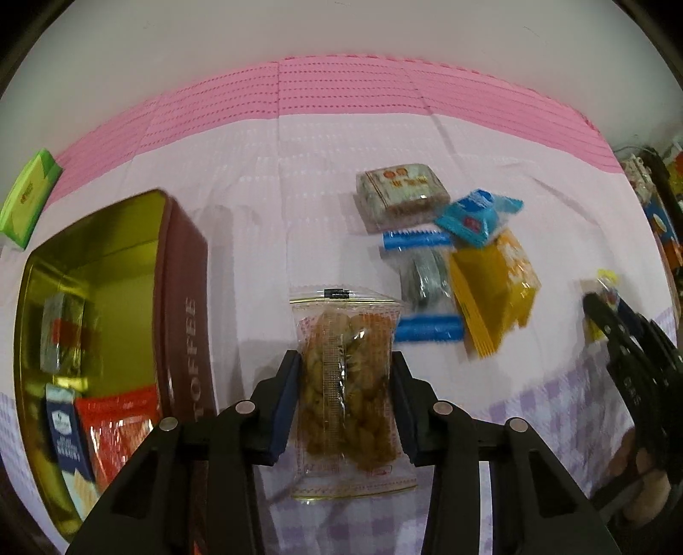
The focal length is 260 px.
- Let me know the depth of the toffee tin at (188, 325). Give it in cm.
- Approximately 10.9 cm.
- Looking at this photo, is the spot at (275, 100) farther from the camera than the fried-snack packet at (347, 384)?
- Yes.
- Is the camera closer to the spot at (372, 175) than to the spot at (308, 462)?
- No.
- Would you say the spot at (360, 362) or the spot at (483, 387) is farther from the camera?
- The spot at (483, 387).
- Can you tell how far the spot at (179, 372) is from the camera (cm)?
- Approximately 9.1 cm.
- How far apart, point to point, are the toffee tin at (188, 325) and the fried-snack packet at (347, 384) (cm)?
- Approximately 7.9 cm.
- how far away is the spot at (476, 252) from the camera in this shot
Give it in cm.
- Approximately 13.6 cm.
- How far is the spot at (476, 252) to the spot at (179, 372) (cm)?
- Approximately 16.1 cm.
